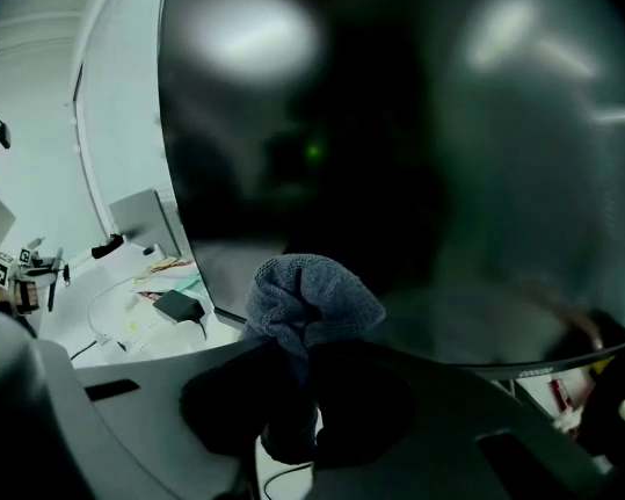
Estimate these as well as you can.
Relative to the camera, the cloth at (305, 295) sits at a depth of ten centimetres.
The distance separating pixel (168, 118) and pixel (296, 270) is roughly fourteen centimetres.
In this image, the depth of pixel (246, 130) is roughly eight centimetres.
Relative to pixel (197, 159), pixel (142, 290) is further back by twenty-five centimetres.
Pixel (246, 130) and the cloth at (305, 295) are ten centimetres apart.
In camera coordinates, pixel (168, 118) has a depth of nine centimetres.
Pixel (346, 305) is at a depth of nine centimetres.
The estimated depth of pixel (296, 270) from the camera is ten centimetres.
